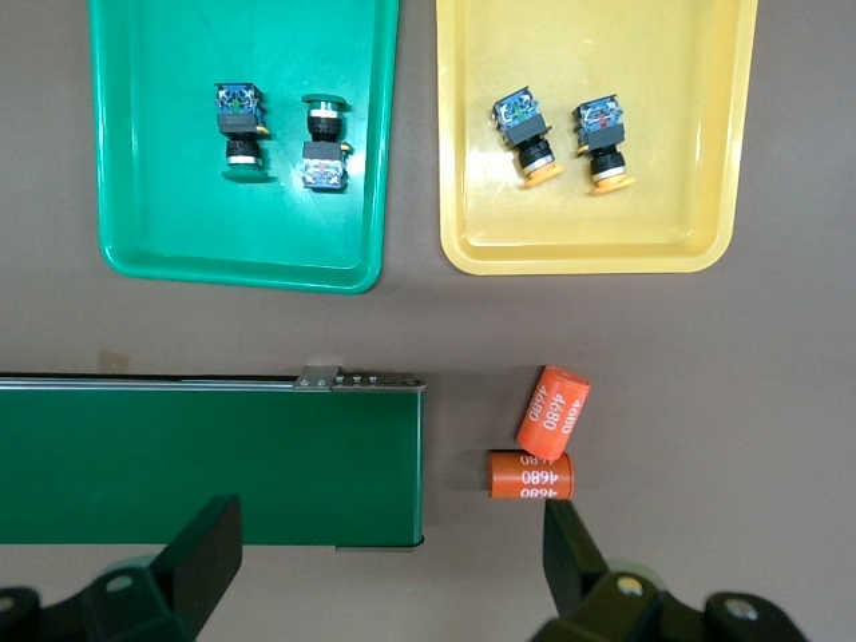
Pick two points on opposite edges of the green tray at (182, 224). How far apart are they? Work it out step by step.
True size ≈ 24.9 cm
Opposite edges: (96, 146), (387, 146)
Apparent size = 387 − 96 = 291 px
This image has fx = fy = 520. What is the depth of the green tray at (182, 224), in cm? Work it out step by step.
Depth = focal length × true size / apparent size = 520 × 24.9 / 291 = 44.5 cm
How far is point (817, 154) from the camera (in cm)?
47.8
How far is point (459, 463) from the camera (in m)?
0.536
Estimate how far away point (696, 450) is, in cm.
53.7
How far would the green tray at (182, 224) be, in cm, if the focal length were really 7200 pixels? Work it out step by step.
Depth = focal length × true size / apparent size = 7200 × 24.9 / 291 = 616.1 cm
